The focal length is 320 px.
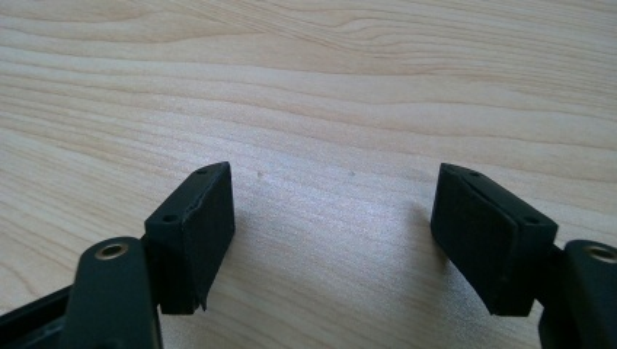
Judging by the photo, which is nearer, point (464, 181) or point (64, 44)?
point (464, 181)

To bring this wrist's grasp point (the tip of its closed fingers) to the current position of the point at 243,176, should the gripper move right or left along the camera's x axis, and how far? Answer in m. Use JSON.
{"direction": "left", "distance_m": 0.032}

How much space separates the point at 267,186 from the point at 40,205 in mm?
78

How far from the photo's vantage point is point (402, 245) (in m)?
0.102

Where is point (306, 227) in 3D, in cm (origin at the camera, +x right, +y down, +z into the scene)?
(-0.1, 1.8, 10.4)

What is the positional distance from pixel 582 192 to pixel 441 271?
0.203 feet

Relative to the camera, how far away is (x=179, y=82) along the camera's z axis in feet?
0.445

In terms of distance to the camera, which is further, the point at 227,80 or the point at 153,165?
the point at 227,80

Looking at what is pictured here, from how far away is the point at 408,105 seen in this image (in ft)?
0.426

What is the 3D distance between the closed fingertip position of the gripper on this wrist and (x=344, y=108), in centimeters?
3.8

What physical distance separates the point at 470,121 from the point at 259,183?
8.7 cm

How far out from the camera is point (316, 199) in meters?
0.109

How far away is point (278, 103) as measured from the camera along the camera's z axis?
5.11 inches

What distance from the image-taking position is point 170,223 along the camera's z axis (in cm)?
6.0

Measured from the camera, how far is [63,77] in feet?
0.449

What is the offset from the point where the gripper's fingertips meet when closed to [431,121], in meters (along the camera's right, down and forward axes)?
(0.040, -0.028, 0.013)

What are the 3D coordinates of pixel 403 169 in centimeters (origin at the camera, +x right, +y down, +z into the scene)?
(3.5, -0.2, 11.5)

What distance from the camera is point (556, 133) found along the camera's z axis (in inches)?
4.86

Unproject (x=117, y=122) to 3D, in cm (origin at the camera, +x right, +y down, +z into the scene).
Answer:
(-7.6, -2.0, 12.5)

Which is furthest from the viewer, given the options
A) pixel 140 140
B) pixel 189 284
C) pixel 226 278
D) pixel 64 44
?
pixel 64 44

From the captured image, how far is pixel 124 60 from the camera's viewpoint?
142mm

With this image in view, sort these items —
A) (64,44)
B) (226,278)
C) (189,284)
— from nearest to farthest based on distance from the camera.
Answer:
(189,284) → (226,278) → (64,44)

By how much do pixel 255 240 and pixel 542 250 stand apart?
75mm

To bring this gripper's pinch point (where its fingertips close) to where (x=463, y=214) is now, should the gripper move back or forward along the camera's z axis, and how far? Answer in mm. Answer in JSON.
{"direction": "back", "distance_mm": 35}

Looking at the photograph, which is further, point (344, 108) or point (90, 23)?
point (90, 23)

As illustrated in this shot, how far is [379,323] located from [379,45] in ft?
0.387
